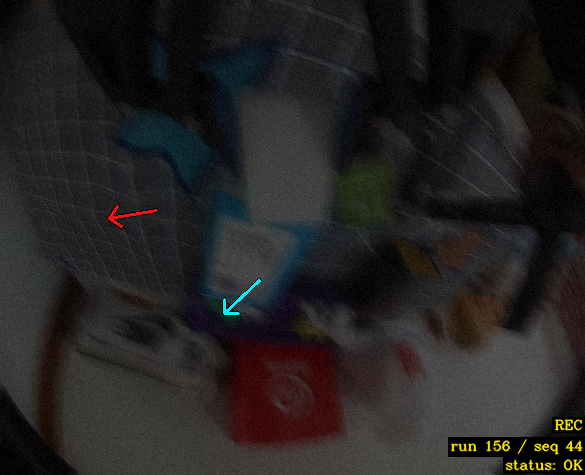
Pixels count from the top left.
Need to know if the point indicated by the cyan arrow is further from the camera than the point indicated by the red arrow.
yes

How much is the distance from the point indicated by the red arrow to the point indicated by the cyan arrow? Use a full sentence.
The segment joining the point indicated by the red arrow and the point indicated by the cyan arrow has a length of 25.4 cm.

